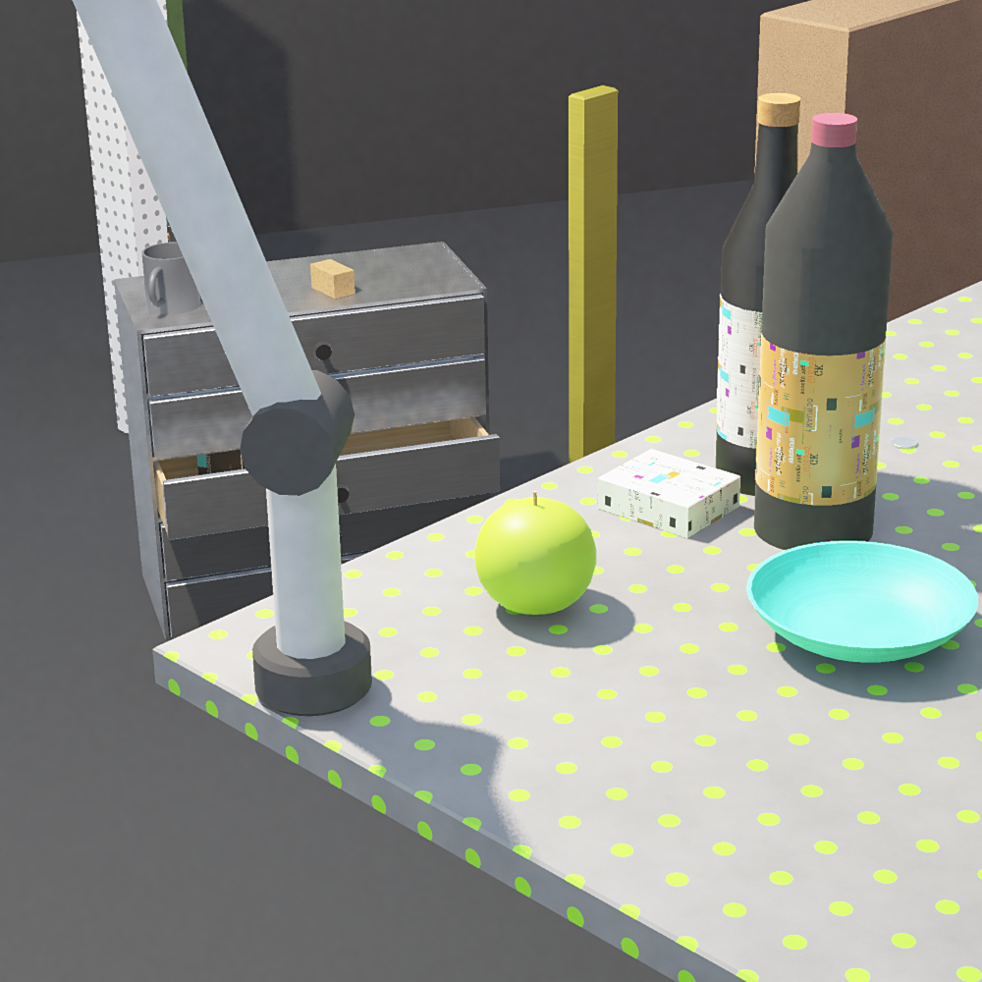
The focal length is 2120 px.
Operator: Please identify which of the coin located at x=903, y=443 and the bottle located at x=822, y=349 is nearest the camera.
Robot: The bottle, by the look of it.
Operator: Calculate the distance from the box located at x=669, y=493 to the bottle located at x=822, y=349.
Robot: Roughly 0.6 ft.
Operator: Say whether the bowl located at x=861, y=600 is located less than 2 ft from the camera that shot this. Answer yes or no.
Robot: no
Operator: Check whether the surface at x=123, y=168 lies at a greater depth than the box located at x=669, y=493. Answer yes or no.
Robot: yes
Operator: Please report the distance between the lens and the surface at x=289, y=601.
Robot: I'd estimate 4.4 ft.
